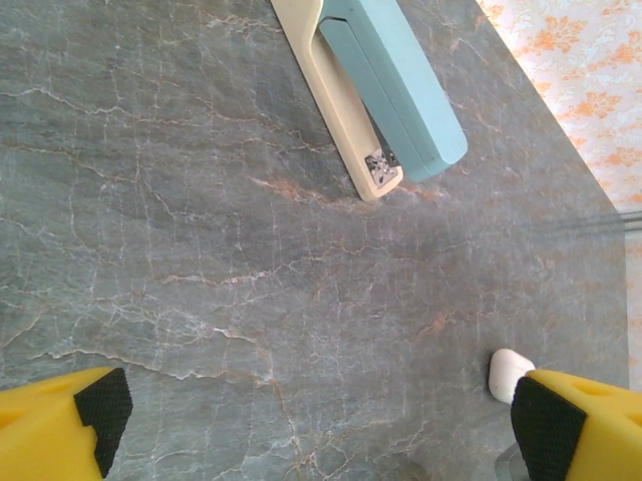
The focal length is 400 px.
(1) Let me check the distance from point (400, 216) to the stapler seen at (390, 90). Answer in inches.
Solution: ~4.0 in
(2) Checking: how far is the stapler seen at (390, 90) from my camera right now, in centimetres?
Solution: It's about 20.9 cm away.
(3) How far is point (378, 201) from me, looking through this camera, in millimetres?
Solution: About 273 mm from the camera.
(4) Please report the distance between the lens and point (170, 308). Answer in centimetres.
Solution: Around 17.3 cm.
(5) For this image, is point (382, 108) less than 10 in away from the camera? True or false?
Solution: true
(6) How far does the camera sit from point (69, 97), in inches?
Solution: About 6.1 in from the camera.
